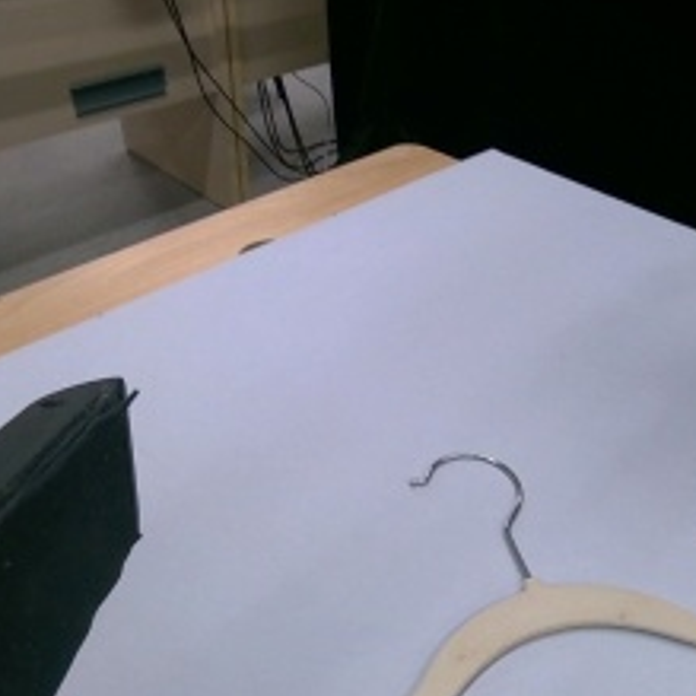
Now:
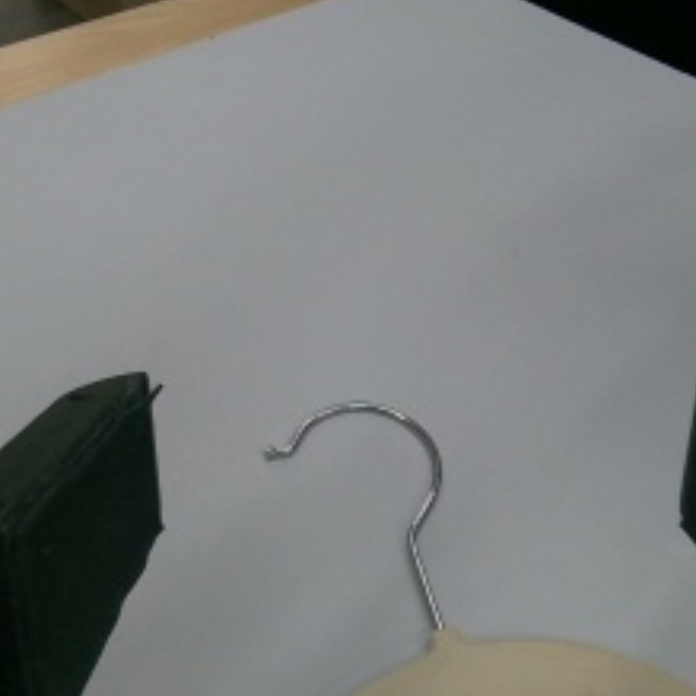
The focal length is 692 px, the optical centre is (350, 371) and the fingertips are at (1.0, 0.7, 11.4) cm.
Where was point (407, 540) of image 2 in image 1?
[504, 532]
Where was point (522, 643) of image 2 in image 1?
[581, 586]
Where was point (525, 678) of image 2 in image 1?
[584, 604]
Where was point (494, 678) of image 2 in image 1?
[565, 604]
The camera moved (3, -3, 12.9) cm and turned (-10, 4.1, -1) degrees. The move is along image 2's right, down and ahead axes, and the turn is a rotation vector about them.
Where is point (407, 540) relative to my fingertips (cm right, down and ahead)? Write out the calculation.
In image 1: (504, 532)
Lens distortion: small
Without the rotation = (504, 532) rotated by (10, -4.1, 1) degrees = (448, 409)
Parallax in y = 409 − 540 = -131 px
Pixels from centre = 409 − 371 = 38 px
Depth = (focal length × move down − pixels from centre × move ahead) ÷ parallax = (692 × (-3) − 38 × 12.9) ÷ (-131) = (-2076 − 490.2) ÷ (-131) = -2566.2 ÷ (-131) = 19.6 cm
Right of the camera = (x − centre x) × depth ÷ focal length = (407 − 350) × 19.6 ÷ 692 = 1.6 cm
Down from the camera = (y − centre y) × depth ÷ focal length = (540 − 371) × 19.6 ÷ 692 = 4.8 cm
From the fingertips = (right, down, depth) − fingertips = (1.6, 4.8, 19.6) − (1.0, 0.7, 11.4) = (0.6, 4.1, 8.2) cm
Between the fingers? no
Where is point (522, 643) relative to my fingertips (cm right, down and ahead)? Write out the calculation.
In image 1: (581, 586)
Lens distortion: small
Without the rotation = (581, 586) rotated by (10, -4.1, 1) degrees = (517, 459)
Parallax in y = 459 − 643 = -184 px
Pixels from centre = 459 − 371 = 88 px
Depth = (focal length × move down − pixels from centre × move ahead) ÷ parallax = (692 × (-3) − 88 × 12.9) ÷ (-184) = (-2076 − 1135.2) ÷ (-184) = -3211.2 ÷ (-184) = 17.5 cm
Right of the camera = (x − centre x) × depth ÷ focal length = (522 − 350) × 17.5 ÷ 692 = 4.3 cm
Down from the camera = (y − centre y) × depth ÷ focal length = (643 − 371) × 17.5 ÷ 692 = 6.9 cm
From the fingertips = (right, down, depth) − fingertips = (4.3, 6.9, 17.5) − (1.0, 0.7, 11.4) = (3.3, 6.2, 6.1) cm
Between the fingers? no
